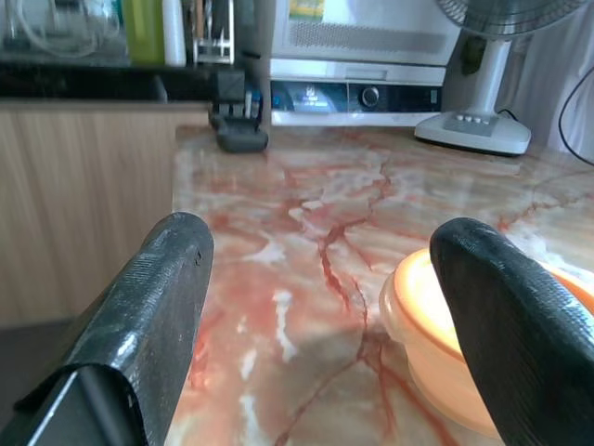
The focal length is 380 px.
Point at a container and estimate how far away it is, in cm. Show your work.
Position in the image: (418, 296)
Opposite edges: (398, 267), (457, 421)
Size in the image = sqrt((457 - 398)^2 + (421 - 267)^2) = 165 px
Actual size: about 8.6 cm
Depth = focal length * actual size / size in the image = 380 * 8.6 / 165 = 19.8 cm
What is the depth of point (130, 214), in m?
0.997
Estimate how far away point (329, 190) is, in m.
0.494
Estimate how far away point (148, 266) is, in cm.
7.3
